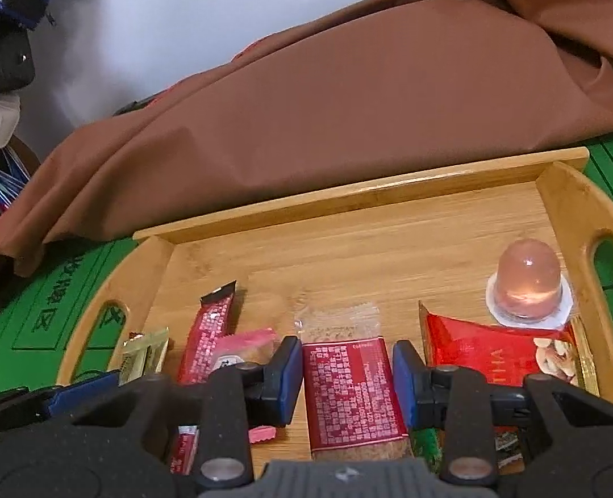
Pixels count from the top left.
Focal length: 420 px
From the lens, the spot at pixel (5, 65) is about 56.9 centimeters away.
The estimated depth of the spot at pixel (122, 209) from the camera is 40.4 centimeters.
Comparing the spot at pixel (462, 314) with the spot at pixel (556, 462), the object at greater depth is the spot at pixel (462, 314).
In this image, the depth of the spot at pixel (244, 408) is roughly 7.9 centimeters.
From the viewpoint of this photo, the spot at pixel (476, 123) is 29.7 centimeters away.
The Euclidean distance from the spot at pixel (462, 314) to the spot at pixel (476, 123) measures 16.2 centimeters.
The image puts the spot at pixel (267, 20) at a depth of 75.4 centimeters.
